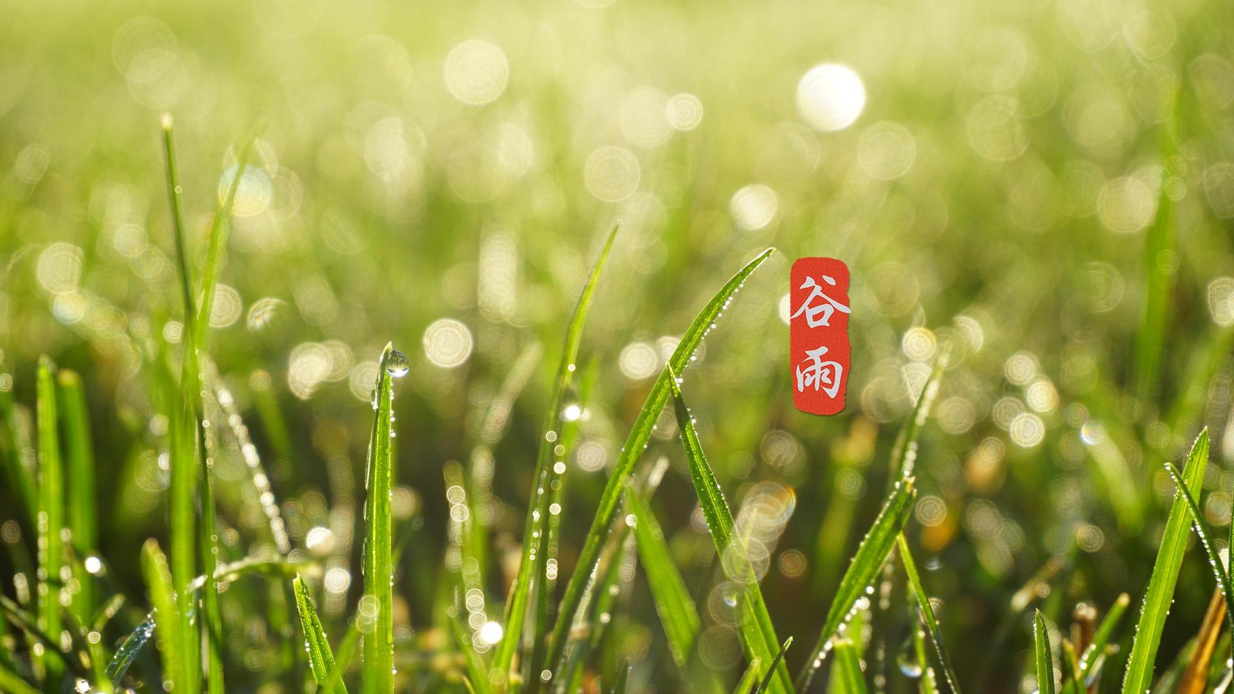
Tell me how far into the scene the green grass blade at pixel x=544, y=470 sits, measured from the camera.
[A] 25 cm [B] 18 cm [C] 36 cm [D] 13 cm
[B]
